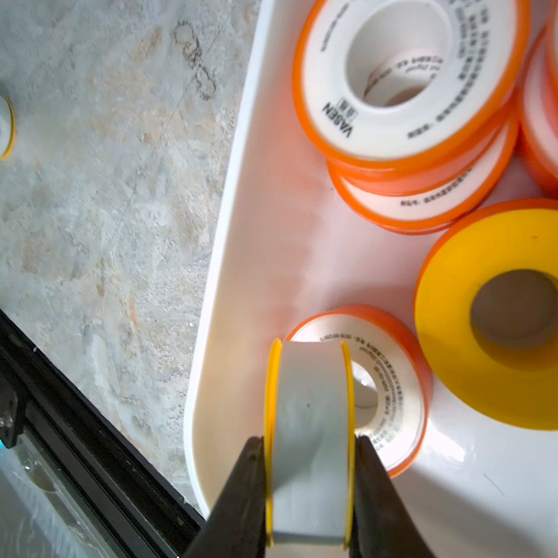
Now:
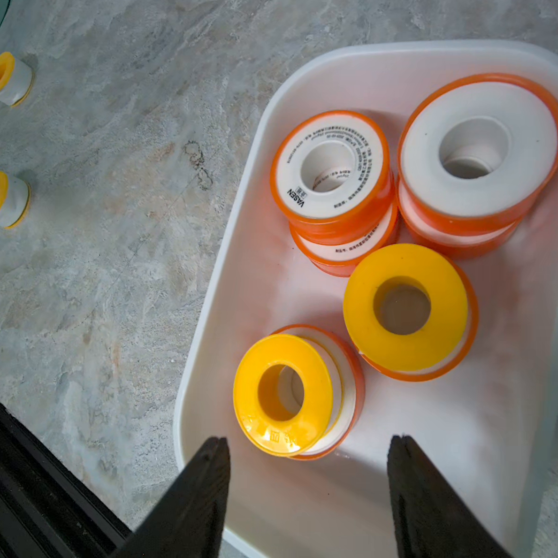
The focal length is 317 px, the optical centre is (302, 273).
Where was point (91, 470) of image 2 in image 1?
[127, 424]
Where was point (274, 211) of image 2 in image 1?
[301, 140]
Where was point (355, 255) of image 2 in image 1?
[434, 212]
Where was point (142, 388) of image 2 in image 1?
[163, 350]
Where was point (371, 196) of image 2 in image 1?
[484, 113]
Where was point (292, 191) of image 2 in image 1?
[330, 107]
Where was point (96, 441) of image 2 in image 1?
[127, 398]
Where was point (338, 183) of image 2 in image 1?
[412, 84]
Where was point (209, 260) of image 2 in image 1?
[221, 202]
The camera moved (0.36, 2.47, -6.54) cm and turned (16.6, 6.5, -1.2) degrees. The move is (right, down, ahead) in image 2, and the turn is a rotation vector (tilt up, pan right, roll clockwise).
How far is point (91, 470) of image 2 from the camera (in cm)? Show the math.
In image 1: (127, 424)
Lens distortion: small, but non-square pixels can throw off triangulation
Depth by eye ≈ 26.3 cm
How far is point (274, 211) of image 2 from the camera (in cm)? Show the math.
In image 1: (301, 140)
Lens distortion: small, but non-square pixels can throw off triangulation
Depth by eye ≈ 20.5 cm
